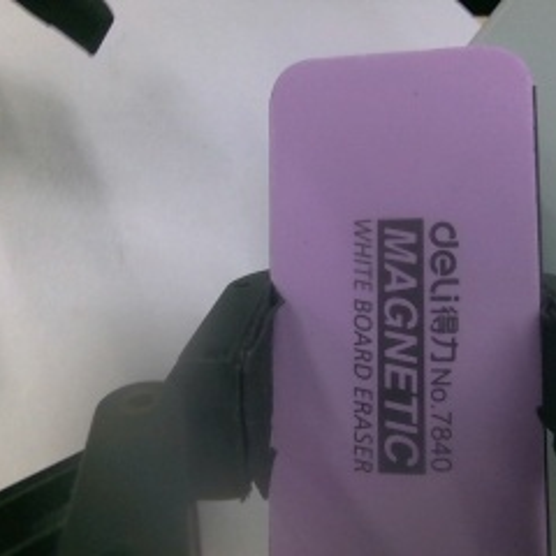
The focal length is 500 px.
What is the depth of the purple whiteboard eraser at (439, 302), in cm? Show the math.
Real span ≈ 4.1 cm
Edges: (286, 302), (538, 302)
Span in pixels = 538 - 286 = 252 px
Distance from the camera = focal length * real span / span in pixels = 500 * 4.1 / 252 = 8.1 cm
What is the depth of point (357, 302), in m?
0.08
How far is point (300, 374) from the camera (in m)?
0.08
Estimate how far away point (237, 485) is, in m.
0.07
